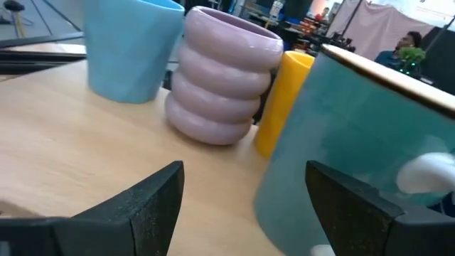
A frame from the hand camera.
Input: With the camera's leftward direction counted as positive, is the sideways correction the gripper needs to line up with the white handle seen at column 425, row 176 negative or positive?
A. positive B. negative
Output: B. negative
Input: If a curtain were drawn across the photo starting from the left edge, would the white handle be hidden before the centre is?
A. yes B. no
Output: B. no
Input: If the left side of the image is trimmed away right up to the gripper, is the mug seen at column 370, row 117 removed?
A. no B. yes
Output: A. no
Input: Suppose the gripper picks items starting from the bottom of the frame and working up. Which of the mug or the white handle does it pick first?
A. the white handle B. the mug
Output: A. the white handle
